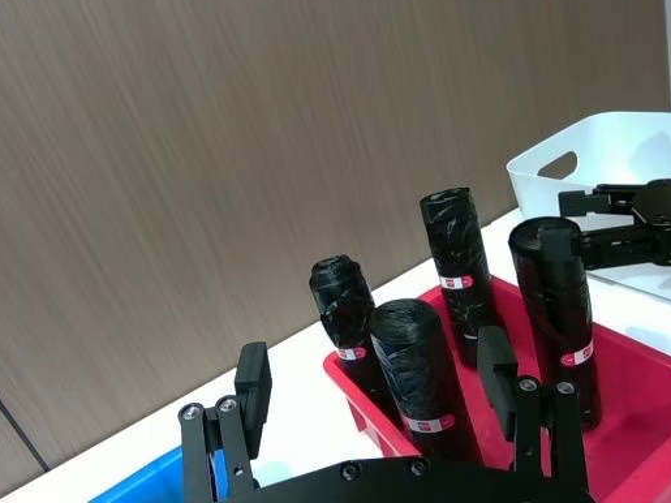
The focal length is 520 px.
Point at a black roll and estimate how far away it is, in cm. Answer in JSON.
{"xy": [407, 327], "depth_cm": 29.3}
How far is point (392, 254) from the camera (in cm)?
64.9
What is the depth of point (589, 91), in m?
0.753
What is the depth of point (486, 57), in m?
0.660
